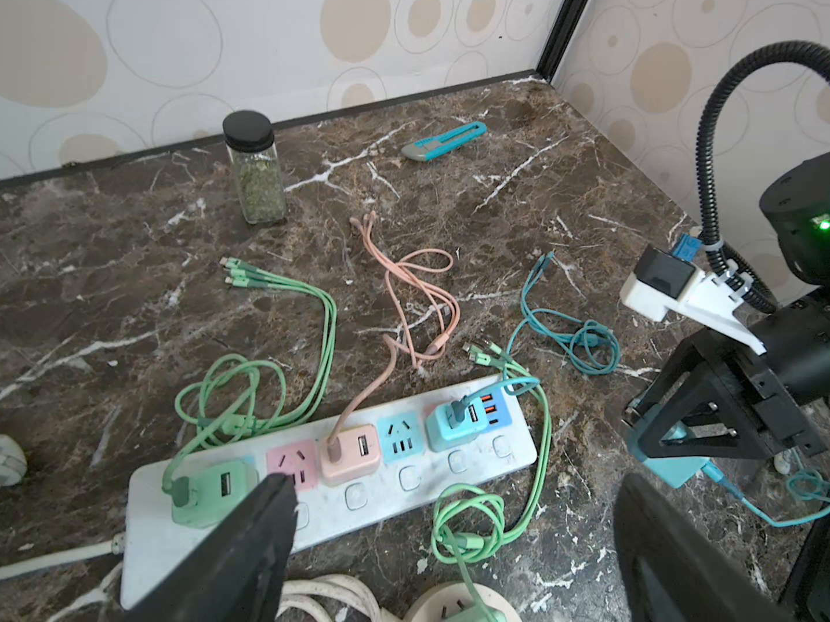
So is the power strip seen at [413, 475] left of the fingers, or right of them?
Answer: left
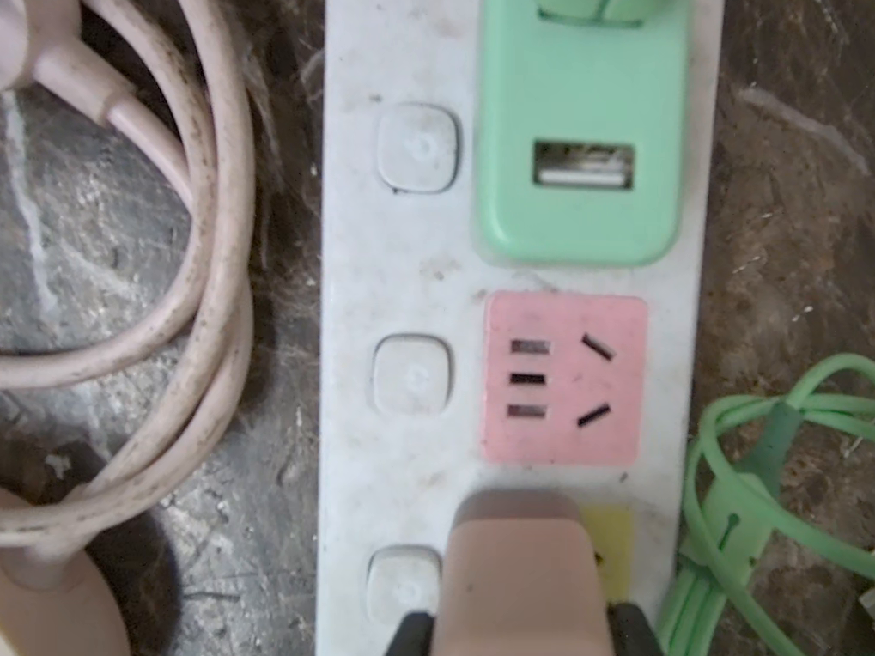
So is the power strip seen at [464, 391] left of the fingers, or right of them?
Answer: left
